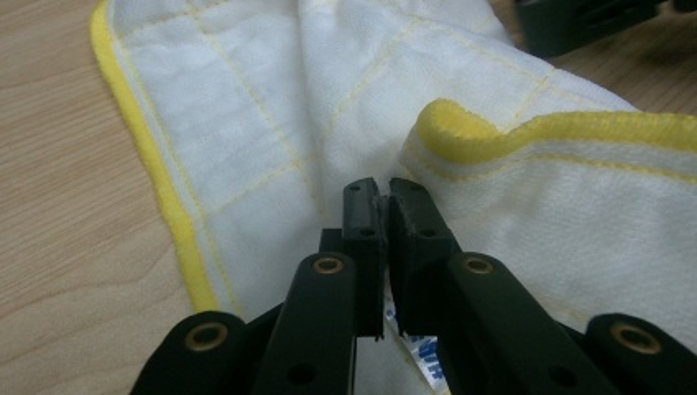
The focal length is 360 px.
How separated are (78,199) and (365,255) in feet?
0.362

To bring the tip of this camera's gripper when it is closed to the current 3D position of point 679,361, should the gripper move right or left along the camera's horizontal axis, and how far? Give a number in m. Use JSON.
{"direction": "right", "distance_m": 0.039}

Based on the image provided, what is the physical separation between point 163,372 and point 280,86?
0.405 ft

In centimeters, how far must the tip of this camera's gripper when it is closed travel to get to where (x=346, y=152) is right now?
2.4

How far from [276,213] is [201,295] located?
3.5 centimetres

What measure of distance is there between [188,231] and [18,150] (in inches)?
3.00

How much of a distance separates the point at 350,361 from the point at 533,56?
145mm

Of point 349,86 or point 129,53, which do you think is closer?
point 349,86

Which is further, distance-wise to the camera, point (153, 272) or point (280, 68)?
point (280, 68)

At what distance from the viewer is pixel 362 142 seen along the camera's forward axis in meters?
0.114

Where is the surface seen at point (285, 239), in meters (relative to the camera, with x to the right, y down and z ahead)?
(-0.021, 0.014, 0.121)

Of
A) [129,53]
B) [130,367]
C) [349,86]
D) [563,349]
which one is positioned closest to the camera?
[563,349]

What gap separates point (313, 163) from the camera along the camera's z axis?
0.133 metres

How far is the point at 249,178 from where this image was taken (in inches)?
5.13

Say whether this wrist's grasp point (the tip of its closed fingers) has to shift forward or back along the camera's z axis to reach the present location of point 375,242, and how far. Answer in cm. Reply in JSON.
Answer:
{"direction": "back", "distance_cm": 3.6}

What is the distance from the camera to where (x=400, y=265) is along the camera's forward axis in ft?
0.265

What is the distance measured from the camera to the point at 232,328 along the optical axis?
0.059 m

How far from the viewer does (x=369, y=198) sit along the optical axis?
0.094m

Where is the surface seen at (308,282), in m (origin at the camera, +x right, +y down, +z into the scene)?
(-0.008, 0.016, 0.067)

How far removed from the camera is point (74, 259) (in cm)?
11.5

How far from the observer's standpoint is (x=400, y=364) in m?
0.089

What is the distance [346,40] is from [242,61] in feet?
0.152

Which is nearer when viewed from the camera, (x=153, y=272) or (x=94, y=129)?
(x=153, y=272)

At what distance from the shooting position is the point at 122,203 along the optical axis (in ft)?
0.409

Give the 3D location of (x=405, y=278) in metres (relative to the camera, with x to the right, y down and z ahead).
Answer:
(0.012, 0.017, 0.076)

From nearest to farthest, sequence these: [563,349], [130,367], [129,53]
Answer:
1. [563,349]
2. [130,367]
3. [129,53]

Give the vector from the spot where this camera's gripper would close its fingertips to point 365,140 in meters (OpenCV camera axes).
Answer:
(-0.004, -0.026, 0.001)
